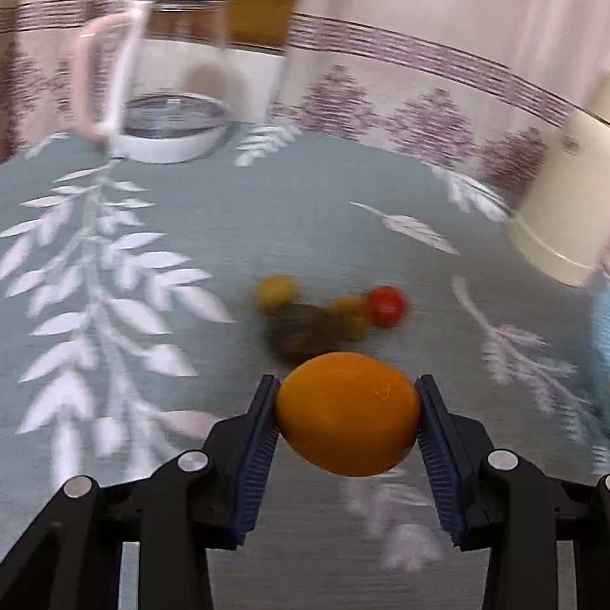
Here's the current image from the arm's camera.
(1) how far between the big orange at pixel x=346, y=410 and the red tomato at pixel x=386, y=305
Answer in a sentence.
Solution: The direct distance between the big orange at pixel x=346, y=410 and the red tomato at pixel x=386, y=305 works out to 17 centimeters.
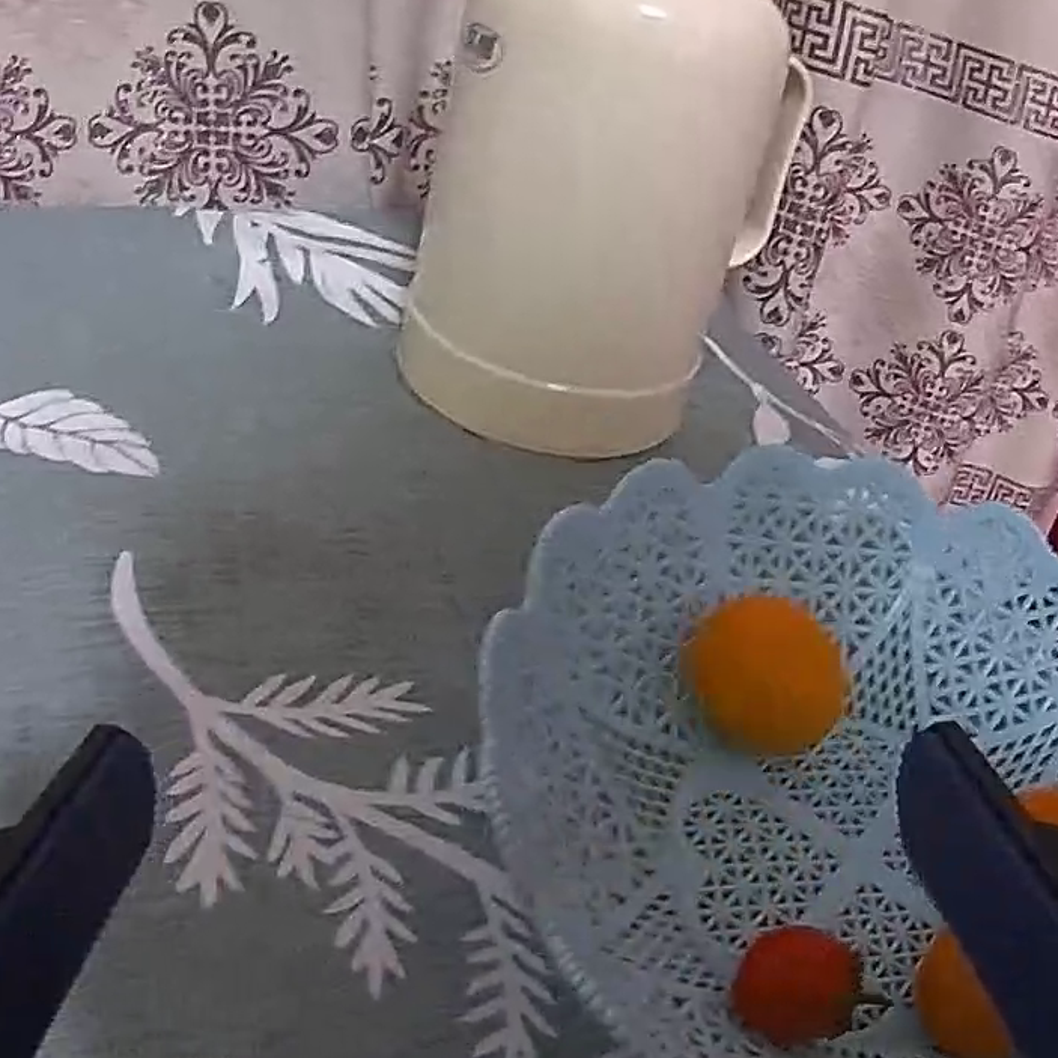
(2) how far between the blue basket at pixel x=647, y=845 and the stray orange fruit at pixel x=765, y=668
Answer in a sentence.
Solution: The direct distance between the blue basket at pixel x=647, y=845 and the stray orange fruit at pixel x=765, y=668 works out to 5 centimeters.
